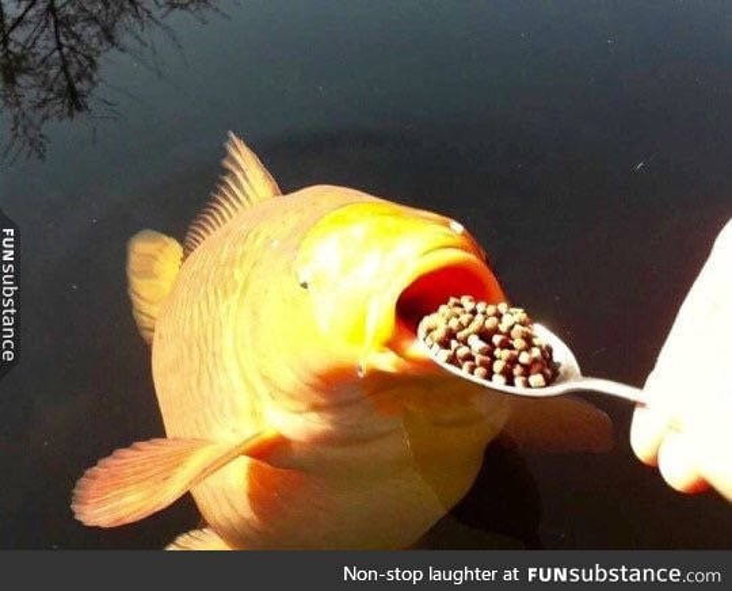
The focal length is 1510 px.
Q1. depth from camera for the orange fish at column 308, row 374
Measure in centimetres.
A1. 64.9 centimetres.

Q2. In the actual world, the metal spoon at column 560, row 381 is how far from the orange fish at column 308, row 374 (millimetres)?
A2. 124 millimetres.

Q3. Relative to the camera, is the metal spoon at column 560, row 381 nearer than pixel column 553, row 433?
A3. Yes.

